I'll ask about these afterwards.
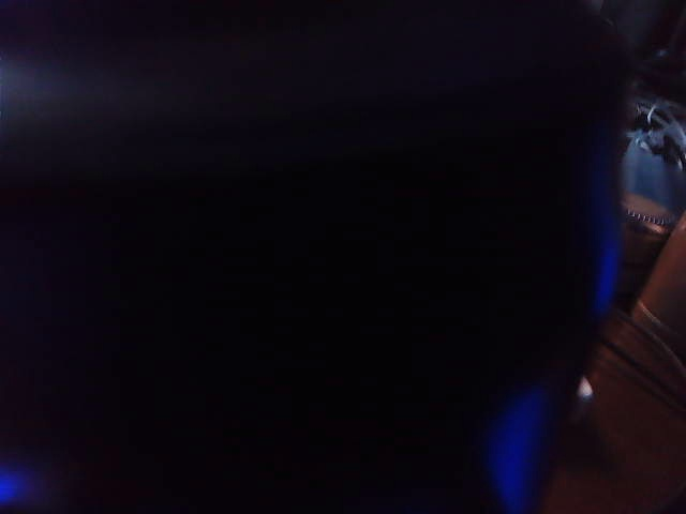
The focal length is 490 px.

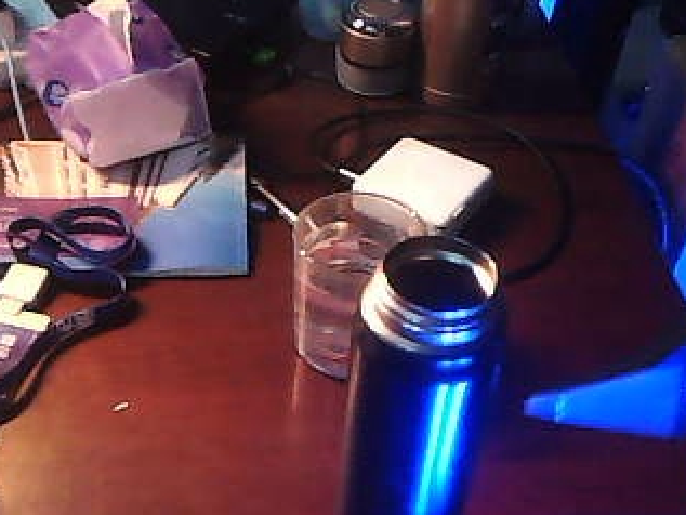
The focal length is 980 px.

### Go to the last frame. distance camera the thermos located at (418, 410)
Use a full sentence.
From the look of it, the thermos located at (418, 410) is 40.9 centimeters from the camera.

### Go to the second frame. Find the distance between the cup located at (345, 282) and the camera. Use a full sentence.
The z-distance from the camera to the cup located at (345, 282) is 56.4 centimeters.

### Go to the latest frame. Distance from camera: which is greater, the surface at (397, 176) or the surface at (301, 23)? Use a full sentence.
Comparing the surface at (301, 23) and the surface at (397, 176), the more distant object is the surface at (301, 23).

